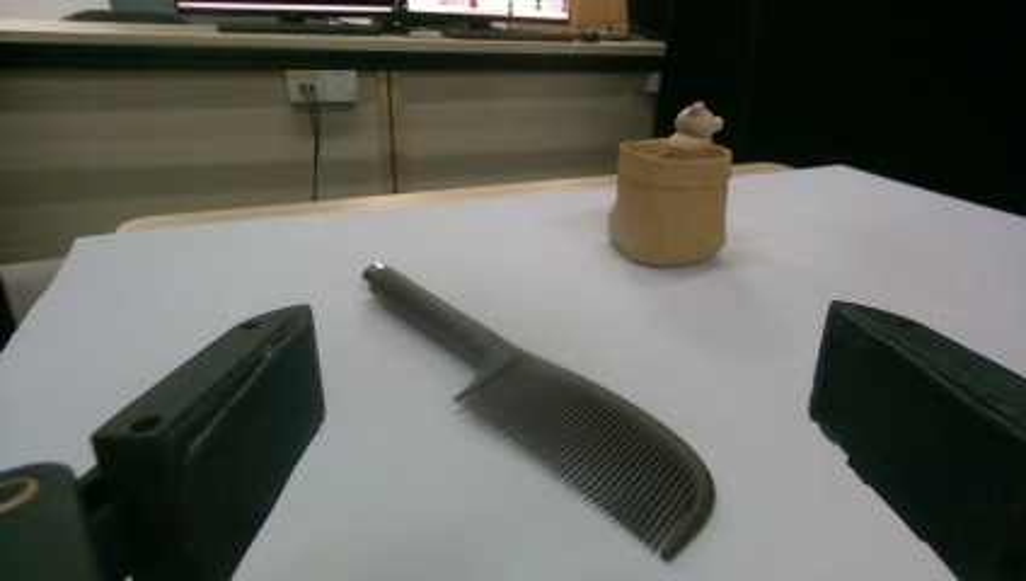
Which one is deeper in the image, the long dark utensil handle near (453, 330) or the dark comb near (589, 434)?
long dark utensil handle
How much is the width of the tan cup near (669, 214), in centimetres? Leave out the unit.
7
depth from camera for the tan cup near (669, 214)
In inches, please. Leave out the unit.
14
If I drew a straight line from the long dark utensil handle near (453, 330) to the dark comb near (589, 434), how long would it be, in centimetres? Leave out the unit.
9
